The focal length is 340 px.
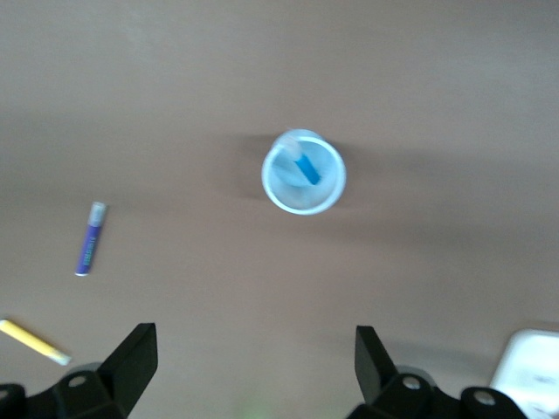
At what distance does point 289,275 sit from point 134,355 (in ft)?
1.35

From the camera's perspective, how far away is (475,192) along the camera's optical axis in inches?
18.69

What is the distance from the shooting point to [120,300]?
0.56 m

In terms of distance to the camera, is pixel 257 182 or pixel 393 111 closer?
pixel 393 111

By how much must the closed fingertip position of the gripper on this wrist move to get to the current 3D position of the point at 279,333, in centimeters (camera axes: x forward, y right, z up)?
(40.7, 0.6, -14.9)

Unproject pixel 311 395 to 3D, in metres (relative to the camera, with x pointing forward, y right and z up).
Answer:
(0.616, 0.055, -0.340)

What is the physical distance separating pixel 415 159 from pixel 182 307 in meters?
0.43

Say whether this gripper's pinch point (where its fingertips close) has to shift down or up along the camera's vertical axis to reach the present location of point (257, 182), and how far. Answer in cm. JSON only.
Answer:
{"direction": "up", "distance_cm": 10.0}

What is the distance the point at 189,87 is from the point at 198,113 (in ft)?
0.11

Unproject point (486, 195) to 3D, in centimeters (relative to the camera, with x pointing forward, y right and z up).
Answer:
(47.6, 29.0, 2.1)

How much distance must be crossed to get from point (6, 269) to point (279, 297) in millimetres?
450

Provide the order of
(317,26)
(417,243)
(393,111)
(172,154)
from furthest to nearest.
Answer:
(417,243)
(172,154)
(393,111)
(317,26)

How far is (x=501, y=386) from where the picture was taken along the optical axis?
0.57 metres

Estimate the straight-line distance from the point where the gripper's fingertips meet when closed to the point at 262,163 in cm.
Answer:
33.4

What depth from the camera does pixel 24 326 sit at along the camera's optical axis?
58.8 cm

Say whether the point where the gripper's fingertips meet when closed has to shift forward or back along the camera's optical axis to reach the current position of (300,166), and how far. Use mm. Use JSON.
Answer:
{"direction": "forward", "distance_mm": 241}

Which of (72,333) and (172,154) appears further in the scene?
(72,333)

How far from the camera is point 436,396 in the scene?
10.2 centimetres

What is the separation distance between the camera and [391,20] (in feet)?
1.33

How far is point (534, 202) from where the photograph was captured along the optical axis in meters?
0.48

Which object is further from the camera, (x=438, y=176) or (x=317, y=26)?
(x=438, y=176)

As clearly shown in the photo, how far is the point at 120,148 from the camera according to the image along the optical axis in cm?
47.3

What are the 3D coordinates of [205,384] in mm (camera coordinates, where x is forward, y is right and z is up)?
(617, -140, -320)

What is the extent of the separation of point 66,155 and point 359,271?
464 millimetres

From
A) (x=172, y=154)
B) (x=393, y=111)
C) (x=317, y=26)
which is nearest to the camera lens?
(x=317, y=26)

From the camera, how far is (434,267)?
1.698ft

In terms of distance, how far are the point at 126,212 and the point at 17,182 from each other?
16.6 cm
